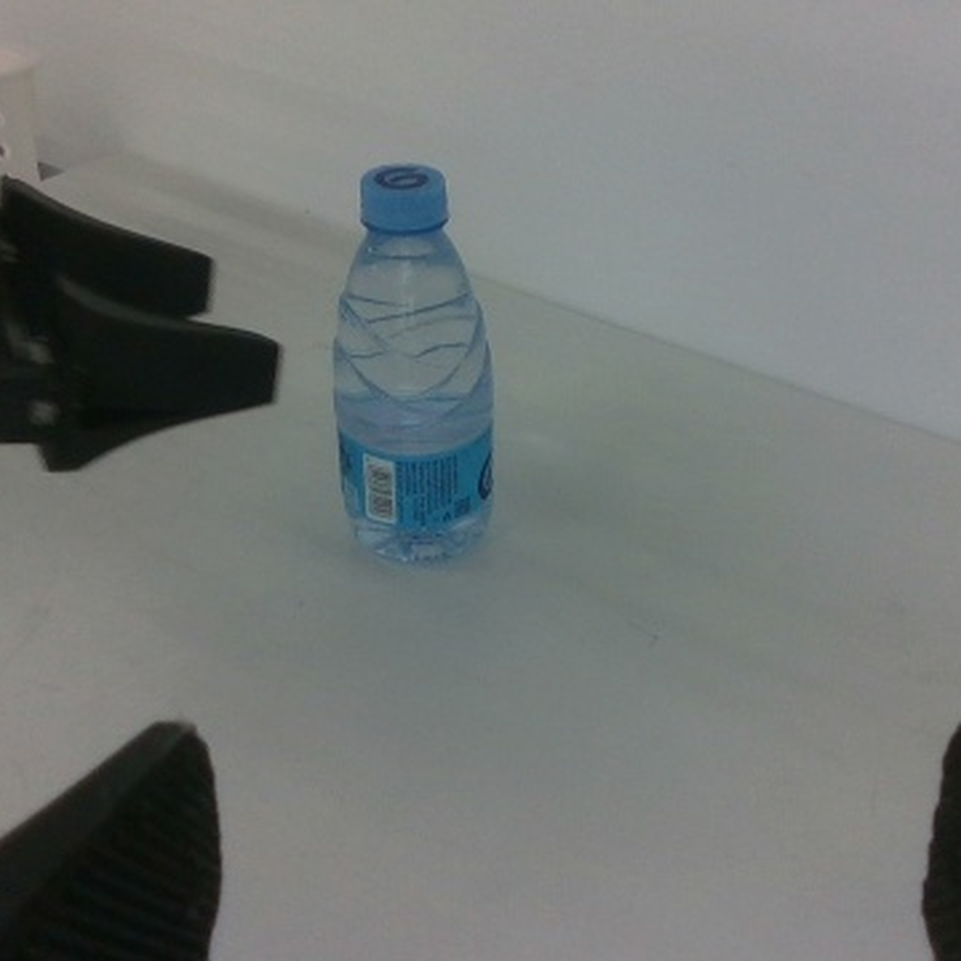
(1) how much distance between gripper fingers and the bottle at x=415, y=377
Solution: Approx. 350 millimeters
